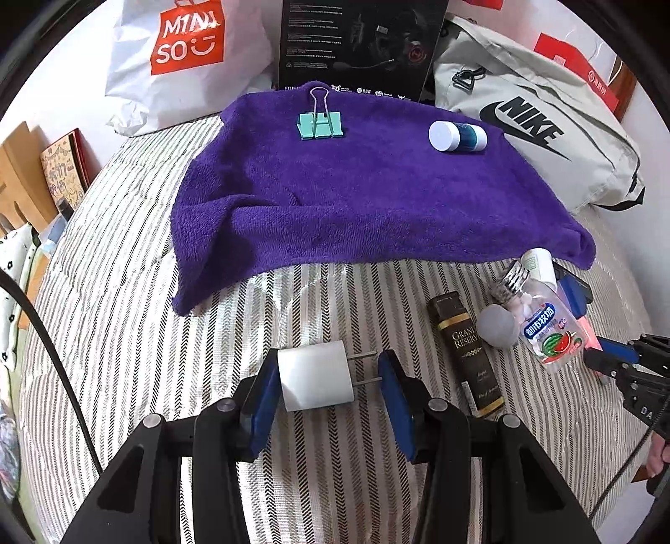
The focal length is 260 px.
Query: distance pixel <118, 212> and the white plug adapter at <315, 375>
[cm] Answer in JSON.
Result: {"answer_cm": 22.2}
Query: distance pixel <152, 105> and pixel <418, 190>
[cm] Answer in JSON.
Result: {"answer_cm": 31.8}
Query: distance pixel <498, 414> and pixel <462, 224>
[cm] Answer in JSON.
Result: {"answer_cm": 11.6}
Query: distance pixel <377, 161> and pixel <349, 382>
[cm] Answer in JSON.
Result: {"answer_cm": 19.0}
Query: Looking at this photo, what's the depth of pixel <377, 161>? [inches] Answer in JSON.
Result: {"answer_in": 8.2}
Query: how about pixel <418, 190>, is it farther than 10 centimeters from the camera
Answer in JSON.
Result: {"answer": true}
